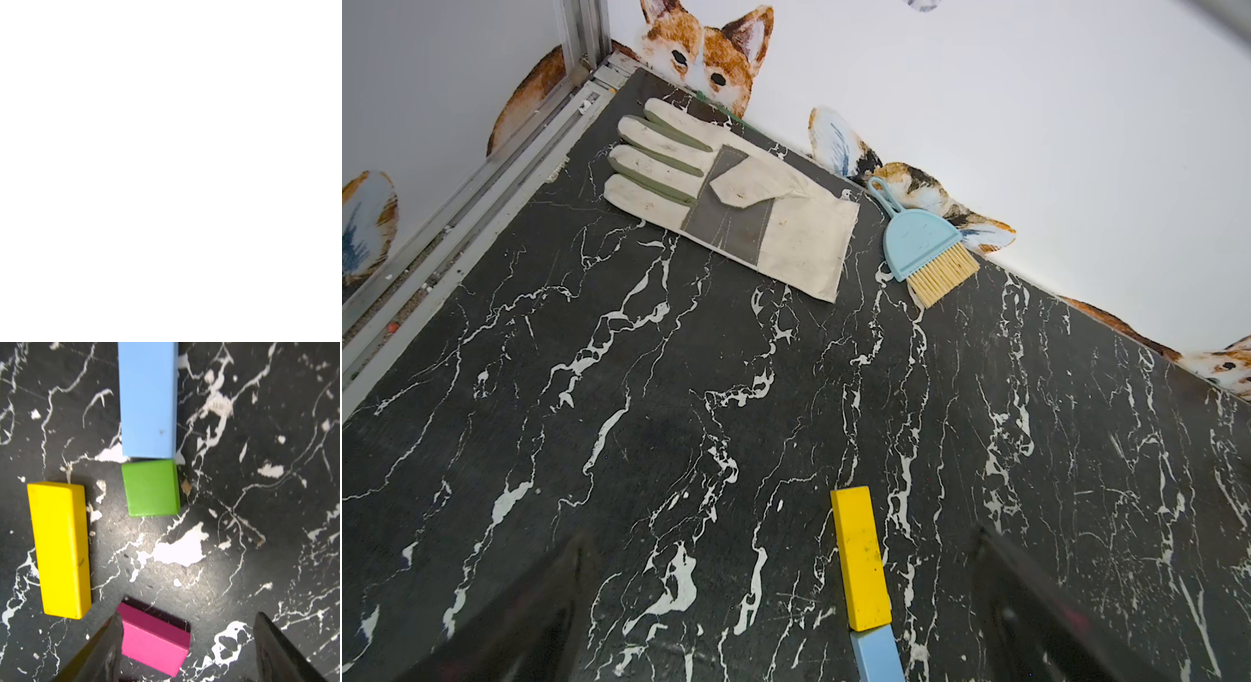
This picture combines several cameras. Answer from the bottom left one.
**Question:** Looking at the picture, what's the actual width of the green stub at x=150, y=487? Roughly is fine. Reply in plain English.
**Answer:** The green stub at x=150, y=487 is roughly 3 cm across.

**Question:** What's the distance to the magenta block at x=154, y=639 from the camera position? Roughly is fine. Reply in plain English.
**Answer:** The magenta block at x=154, y=639 appears at a camera distance of 14 cm.

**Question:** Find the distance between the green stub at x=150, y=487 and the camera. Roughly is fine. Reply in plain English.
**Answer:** The green stub at x=150, y=487 has a depth from the camera of 11 cm.

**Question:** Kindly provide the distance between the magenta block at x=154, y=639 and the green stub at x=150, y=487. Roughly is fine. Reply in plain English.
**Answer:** The green stub at x=150, y=487 lies at a distance from the magenta block at x=154, y=639 of about 10 cm.

